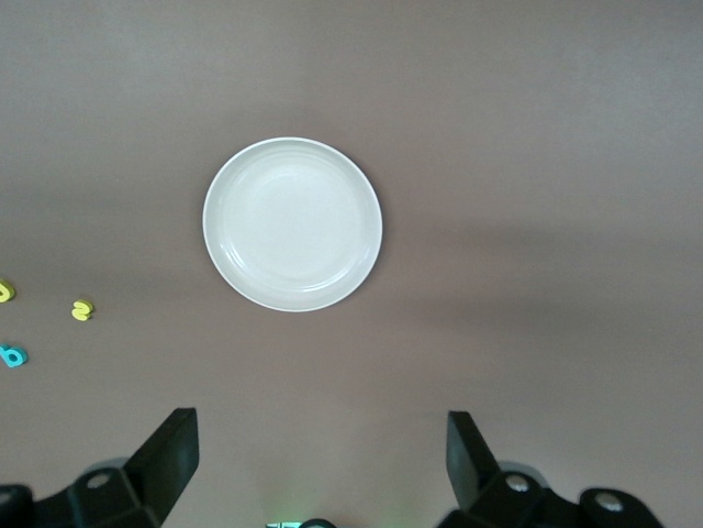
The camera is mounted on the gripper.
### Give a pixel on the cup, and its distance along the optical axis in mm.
Cup not visible.

